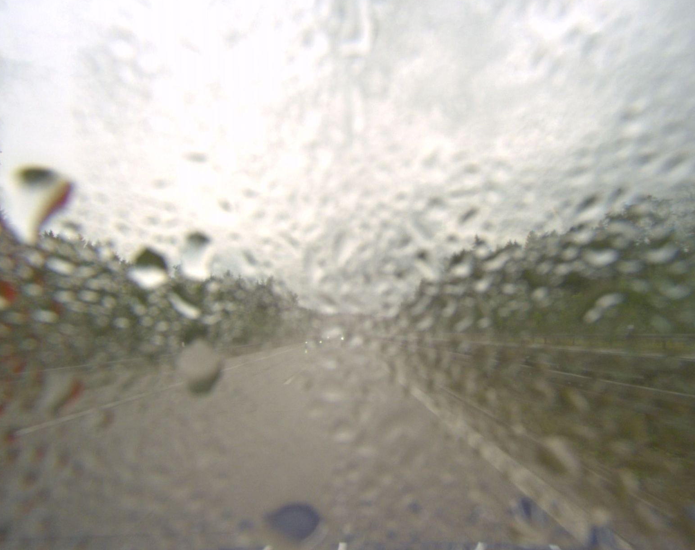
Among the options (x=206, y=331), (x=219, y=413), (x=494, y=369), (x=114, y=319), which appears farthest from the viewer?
(x=206, y=331)

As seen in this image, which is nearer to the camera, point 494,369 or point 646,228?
point 494,369

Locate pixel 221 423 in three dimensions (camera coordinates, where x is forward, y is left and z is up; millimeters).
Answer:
(7373, 2378, -2803)

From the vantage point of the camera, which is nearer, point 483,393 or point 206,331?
point 483,393

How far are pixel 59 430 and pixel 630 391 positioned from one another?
924 centimetres

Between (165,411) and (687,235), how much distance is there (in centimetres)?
9268

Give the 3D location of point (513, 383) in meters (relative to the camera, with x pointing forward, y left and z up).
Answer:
(8.01, -3.32, -2.18)

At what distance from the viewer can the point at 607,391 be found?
240 inches

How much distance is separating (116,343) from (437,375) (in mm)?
16440

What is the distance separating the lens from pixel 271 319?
6457 centimetres

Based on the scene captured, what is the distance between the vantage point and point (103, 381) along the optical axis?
1584 centimetres

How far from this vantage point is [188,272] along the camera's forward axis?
218 feet

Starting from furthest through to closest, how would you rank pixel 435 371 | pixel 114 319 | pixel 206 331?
pixel 206 331 > pixel 114 319 > pixel 435 371

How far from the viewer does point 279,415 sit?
25.7 ft

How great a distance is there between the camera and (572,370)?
640cm

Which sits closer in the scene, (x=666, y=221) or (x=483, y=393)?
(x=483, y=393)

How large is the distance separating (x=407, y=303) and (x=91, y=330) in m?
20.3

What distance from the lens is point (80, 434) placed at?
645 cm

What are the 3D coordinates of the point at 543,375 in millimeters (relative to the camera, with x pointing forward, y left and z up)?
(8232, -4023, -2080)

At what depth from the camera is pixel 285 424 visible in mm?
7001

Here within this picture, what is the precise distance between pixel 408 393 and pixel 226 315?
107ft

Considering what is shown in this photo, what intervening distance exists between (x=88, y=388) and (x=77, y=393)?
2.05 metres

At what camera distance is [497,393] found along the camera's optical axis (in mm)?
9294
